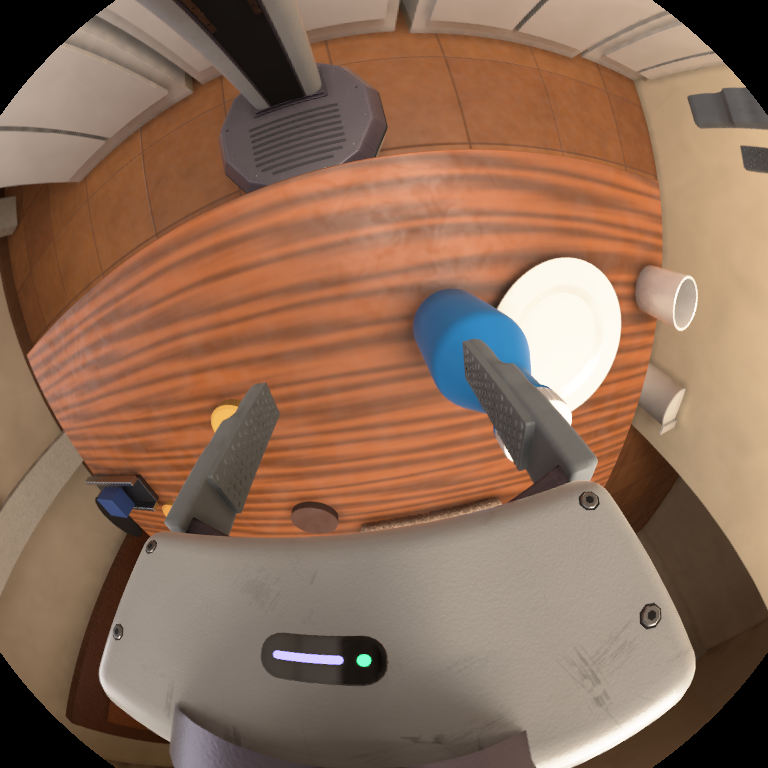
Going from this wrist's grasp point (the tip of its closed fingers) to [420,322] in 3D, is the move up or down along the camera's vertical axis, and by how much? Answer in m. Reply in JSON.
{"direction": "up", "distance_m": 0.065}

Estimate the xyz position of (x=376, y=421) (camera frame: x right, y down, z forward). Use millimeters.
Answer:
(-11, 55, 410)

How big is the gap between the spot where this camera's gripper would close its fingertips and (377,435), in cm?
28.8

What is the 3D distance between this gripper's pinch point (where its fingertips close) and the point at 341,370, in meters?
0.227

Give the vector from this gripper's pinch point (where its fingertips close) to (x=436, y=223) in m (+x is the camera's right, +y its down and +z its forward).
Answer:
(0.070, -0.182, 0.138)

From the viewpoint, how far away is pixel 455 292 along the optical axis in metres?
0.294

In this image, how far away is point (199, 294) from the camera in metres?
0.300

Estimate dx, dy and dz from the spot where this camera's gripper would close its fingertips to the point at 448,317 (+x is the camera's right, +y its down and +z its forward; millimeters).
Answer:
(67, -57, 95)

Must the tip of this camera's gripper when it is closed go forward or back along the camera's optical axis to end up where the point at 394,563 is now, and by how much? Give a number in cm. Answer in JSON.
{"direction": "back", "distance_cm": 10.7}

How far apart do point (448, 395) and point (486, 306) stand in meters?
0.088

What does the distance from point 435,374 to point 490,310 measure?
74 mm

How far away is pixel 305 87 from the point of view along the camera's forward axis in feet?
1.417

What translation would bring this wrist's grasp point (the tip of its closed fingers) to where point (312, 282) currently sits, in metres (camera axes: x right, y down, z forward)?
(-0.074, -0.117, 0.164)

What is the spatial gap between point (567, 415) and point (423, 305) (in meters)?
0.210

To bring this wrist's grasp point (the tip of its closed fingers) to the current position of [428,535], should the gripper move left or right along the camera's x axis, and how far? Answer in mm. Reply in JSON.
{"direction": "right", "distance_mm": 17}

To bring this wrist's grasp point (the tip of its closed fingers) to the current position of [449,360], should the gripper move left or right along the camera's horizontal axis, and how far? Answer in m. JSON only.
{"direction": "right", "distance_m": 0.062}

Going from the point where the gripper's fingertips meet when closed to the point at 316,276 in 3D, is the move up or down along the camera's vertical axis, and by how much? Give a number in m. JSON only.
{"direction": "up", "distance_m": 0.123}

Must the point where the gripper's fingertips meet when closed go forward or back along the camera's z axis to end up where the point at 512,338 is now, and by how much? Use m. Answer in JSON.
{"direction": "forward", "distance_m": 0.058}

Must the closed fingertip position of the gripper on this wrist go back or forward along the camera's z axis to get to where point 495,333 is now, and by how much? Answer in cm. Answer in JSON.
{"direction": "forward", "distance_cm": 5.9}

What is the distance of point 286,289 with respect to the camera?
311 mm
